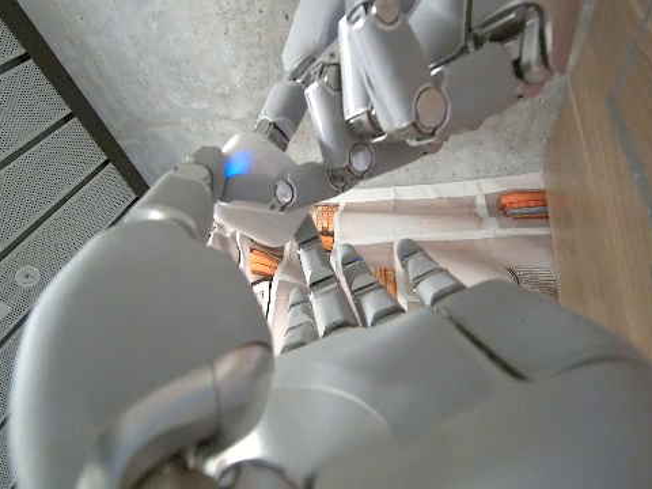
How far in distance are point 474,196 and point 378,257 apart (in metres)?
0.294

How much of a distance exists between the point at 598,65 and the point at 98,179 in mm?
1514

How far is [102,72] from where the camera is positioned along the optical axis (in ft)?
3.231

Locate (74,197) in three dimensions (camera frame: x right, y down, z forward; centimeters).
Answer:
(-99.2, -17.0, 108.6)

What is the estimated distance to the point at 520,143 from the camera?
2.574 ft

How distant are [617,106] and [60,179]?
1.507 metres

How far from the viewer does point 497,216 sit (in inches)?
28.83

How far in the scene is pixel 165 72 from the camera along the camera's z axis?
3.012 feet

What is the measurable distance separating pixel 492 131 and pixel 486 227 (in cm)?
22.6

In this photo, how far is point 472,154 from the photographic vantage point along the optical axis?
83.5cm

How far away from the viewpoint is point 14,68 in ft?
2.929

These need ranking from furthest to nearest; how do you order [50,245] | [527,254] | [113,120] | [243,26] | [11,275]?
[113,120] → [50,245] → [11,275] → [243,26] → [527,254]

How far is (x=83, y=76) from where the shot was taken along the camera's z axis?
102.2 centimetres

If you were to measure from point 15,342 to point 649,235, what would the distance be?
1.591 metres

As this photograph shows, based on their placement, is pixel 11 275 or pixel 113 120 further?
pixel 113 120

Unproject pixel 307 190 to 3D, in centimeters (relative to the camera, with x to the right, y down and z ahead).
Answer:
(-1.1, -2.7, 16.7)

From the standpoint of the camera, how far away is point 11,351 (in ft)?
3.101

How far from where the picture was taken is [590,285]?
46.0cm

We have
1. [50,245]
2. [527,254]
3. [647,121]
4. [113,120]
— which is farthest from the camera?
[113,120]

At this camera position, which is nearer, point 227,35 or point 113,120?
point 227,35

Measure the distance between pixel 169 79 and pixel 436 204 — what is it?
34.94 inches

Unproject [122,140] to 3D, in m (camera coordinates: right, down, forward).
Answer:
(-0.871, -0.409, 1.211)

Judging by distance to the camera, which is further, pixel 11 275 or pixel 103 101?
pixel 103 101
